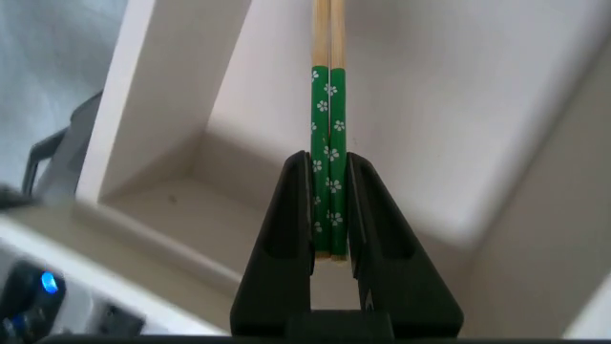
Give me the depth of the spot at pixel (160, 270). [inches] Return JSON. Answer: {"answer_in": 8.4}
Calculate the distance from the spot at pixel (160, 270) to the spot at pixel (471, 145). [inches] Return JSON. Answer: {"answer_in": 12.4}
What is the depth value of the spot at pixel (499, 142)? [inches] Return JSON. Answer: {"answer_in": 12.8}
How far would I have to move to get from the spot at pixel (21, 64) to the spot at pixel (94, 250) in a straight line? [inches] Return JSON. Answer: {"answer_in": 34.6}
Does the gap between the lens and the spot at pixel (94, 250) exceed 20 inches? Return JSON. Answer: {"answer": false}
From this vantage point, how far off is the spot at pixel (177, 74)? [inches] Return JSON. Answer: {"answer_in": 10.8}
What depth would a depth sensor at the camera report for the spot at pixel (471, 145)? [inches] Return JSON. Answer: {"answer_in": 13.0}
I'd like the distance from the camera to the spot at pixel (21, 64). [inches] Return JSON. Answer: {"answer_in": 31.0}
